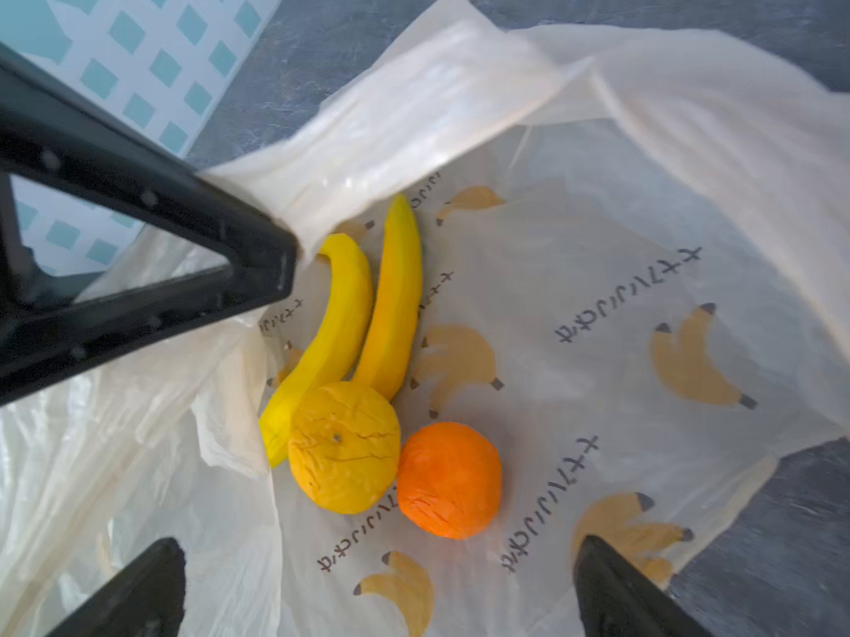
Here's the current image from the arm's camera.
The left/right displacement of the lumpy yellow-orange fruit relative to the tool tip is 2 cm to the left.
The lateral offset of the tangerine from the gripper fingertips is 4 cm to the right.
